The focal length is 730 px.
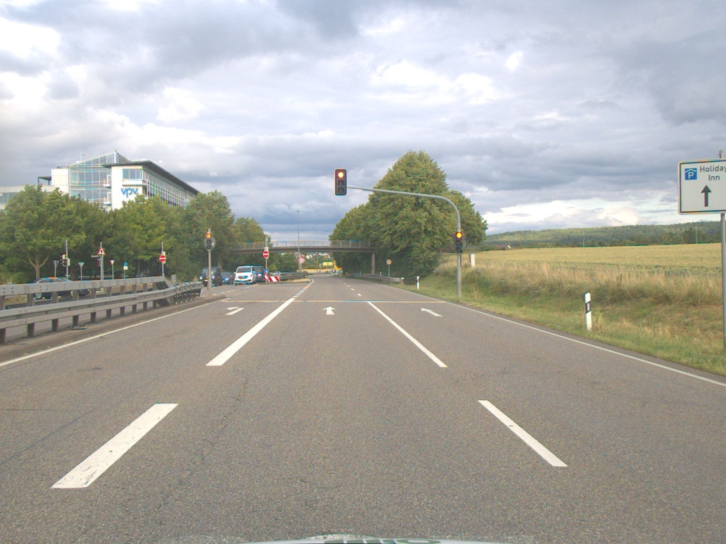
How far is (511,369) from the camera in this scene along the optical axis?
1148cm

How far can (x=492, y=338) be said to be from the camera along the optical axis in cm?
1640

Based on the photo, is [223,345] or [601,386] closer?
[601,386]

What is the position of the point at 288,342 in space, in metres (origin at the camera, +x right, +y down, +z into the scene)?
(-1.52, 1.37, 14.98)

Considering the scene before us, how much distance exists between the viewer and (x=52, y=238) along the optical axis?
7752 cm

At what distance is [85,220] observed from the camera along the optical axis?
3051 inches

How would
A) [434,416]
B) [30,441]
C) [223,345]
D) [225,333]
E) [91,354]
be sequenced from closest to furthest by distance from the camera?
[30,441] < [434,416] < [91,354] < [223,345] < [225,333]

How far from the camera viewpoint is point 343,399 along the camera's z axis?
8.59 metres

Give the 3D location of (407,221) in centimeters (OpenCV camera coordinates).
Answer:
(460, -500, 7553)

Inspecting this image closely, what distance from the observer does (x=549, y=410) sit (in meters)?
8.09

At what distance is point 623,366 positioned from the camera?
39.2ft

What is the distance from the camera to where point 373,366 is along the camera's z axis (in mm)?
11326

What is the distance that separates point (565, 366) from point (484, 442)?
18.7 feet

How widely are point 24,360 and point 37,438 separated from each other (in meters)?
5.85

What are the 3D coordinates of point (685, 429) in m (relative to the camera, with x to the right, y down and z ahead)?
(3.13, 1.46, 7.21)

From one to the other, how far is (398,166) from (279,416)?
72.9 m

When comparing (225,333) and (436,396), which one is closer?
(436,396)

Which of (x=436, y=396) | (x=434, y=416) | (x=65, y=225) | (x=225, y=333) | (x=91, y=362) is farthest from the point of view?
(x=65, y=225)

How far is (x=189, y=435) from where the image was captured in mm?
6574

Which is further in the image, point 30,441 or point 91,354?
point 91,354

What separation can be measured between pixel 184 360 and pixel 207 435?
5623 mm

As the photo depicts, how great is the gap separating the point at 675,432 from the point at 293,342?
356 inches

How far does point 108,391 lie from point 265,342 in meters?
5.96
